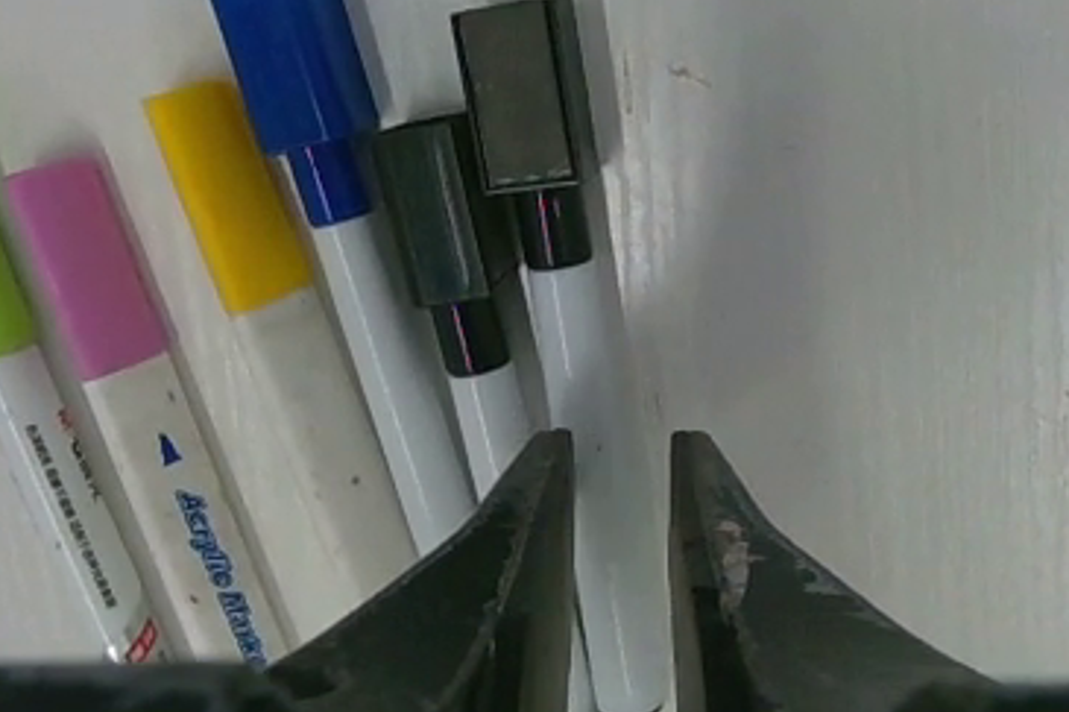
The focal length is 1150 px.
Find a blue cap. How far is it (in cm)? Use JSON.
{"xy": [282, 16], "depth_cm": 14.0}
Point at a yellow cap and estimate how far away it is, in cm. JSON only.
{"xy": [218, 165], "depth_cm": 15.1}
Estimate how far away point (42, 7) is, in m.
0.157
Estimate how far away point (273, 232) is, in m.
0.154
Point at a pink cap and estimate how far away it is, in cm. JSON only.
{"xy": [68, 215], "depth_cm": 15.7}
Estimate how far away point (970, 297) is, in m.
0.145
